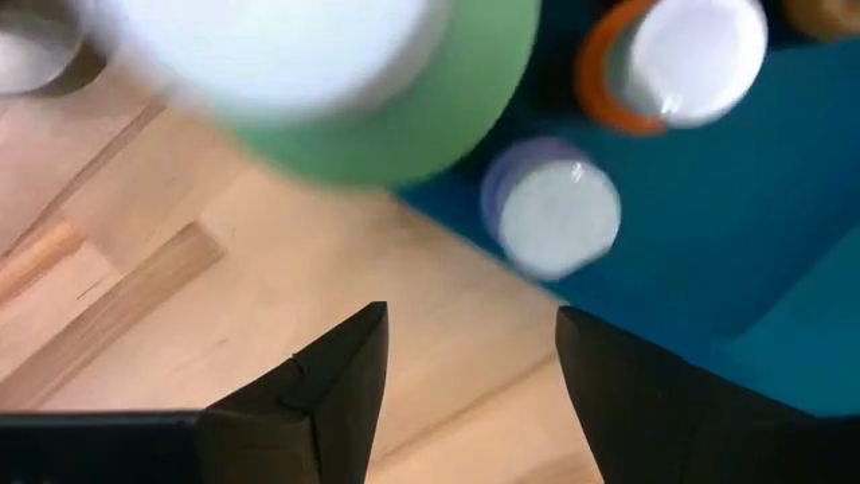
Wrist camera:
the white cap seen at (696, 49) depth value:
8.6 cm.
fingertip aim correction toward the white cap seen at (696, 49):
4.2 cm right, then 6.3 cm up.
